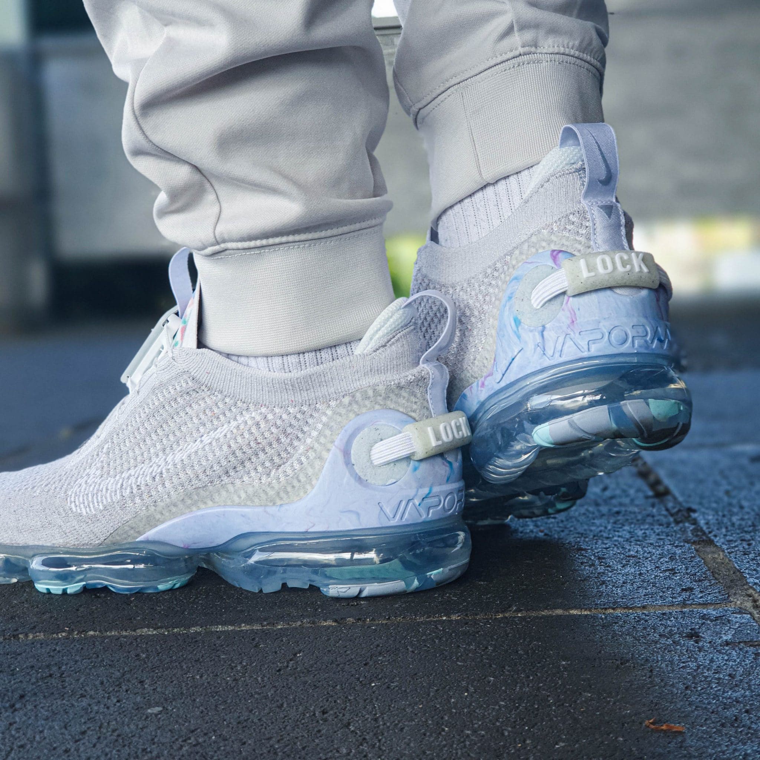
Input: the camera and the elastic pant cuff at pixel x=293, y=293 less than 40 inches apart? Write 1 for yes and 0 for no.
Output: 1
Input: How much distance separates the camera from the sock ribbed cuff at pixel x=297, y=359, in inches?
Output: 23.0 inches
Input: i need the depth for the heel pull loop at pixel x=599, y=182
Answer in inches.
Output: 22.6 inches
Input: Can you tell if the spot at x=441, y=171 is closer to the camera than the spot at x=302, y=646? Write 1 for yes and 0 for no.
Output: 0
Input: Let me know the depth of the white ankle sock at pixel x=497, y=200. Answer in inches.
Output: 24.4 inches
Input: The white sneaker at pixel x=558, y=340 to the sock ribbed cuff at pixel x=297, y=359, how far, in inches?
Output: 4.8 inches
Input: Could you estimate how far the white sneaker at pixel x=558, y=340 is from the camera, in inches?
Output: 22.3 inches
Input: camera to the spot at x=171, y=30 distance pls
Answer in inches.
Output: 21.6 inches
